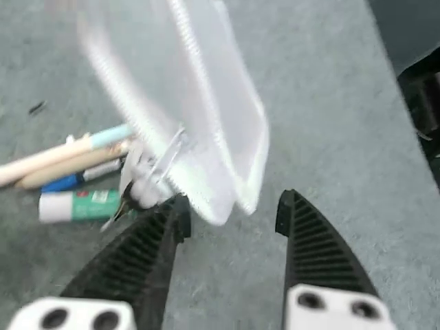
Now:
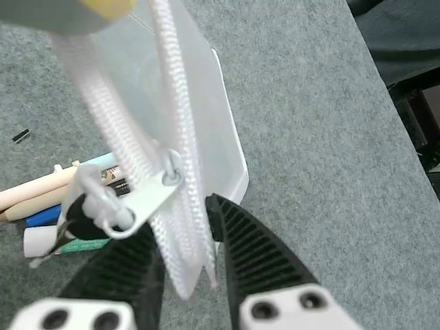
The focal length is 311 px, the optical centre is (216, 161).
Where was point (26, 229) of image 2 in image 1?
[41, 196]
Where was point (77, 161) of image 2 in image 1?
[88, 133]
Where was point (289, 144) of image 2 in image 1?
[293, 120]
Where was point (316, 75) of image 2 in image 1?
[324, 51]
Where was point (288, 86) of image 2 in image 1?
[295, 62]
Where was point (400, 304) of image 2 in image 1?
[389, 280]
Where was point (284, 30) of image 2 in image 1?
[294, 6]
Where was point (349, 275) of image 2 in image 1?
hidden
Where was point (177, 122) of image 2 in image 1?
moved
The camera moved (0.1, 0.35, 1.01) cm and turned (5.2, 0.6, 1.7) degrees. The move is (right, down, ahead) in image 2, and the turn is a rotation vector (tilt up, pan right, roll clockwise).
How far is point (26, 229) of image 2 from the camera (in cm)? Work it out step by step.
In image 1: (41, 196)
Lens distortion: small
With the camera's turn undone = (41, 196) rotated by (-5.2, -0.6, -1.7) degrees = (36, 231)
Disparity in x = 36 − 26 = 10 px
Pixels from centre = 36 − 216 = -180 px
Depth = (focal length × move right − pixels from centre × move ahead) / disparity = (311 × 0.1 − (-180) × 1.01) / 10 = (31.1 − (-181.8)) / 10 = 212.9 / 10 = 21.3 cm
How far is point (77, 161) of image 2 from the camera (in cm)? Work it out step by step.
In image 1: (88, 133)
Lens distortion: small
With the camera's turn undone = (88, 133) rotated by (-5.2, -0.6, -1.7) degrees = (84, 165)
Disparity in x = 84 − 77 = 7 px, too small to triangulate
Depth ≈ 23.2 cm
